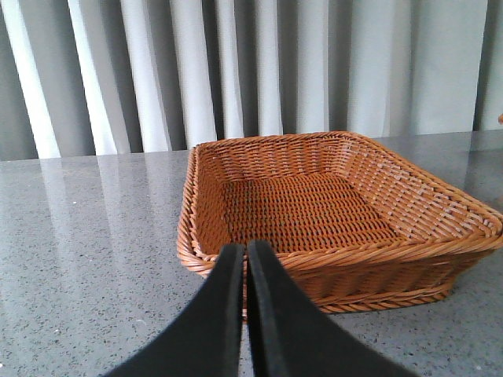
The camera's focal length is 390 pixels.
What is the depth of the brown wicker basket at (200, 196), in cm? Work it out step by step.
Physical size ≈ 26.5 cm
Edge pixels: (186, 176), (475, 263)
Size in the image = sqrt((475 - 186)^2 + (263 - 176)^2) = 302 px
Distance from the camera = focal length * physical size / size in the image = 390 * 26.5 / 302 = 34.2 cm
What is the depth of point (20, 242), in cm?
42.4
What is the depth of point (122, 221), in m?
0.460
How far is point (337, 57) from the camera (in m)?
0.736
